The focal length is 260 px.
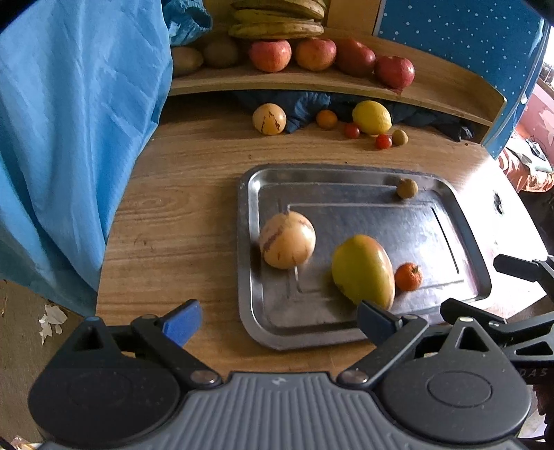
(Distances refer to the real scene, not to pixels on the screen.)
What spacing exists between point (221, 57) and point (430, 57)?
0.41 m

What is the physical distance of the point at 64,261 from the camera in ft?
0.77

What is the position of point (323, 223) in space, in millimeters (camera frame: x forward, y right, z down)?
(273, 48, -17)

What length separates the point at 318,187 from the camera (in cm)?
29.8

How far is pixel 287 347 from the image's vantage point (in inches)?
7.50

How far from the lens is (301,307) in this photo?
222mm

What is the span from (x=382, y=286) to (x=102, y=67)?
14.64 inches

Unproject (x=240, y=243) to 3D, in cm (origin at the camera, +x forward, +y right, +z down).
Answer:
(23.4, -3.5, 0.4)

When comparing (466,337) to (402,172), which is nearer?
(466,337)

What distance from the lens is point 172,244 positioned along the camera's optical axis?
0.24 meters

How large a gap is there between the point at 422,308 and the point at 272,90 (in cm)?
34.8

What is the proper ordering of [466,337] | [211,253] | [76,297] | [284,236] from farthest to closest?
[76,297] > [211,253] > [284,236] > [466,337]

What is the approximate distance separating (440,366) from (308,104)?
1.227ft

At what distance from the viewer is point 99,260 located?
220mm

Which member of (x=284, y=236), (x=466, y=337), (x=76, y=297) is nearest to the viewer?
(x=466, y=337)

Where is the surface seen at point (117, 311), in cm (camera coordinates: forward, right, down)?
(20.0, -15.2, 6.8)

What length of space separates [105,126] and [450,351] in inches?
13.57

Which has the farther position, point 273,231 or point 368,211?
point 368,211

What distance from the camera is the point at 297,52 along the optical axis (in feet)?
1.04

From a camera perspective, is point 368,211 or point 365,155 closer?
point 368,211

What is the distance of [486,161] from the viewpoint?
393mm

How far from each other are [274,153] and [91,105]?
0.785ft

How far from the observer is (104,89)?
0.679ft
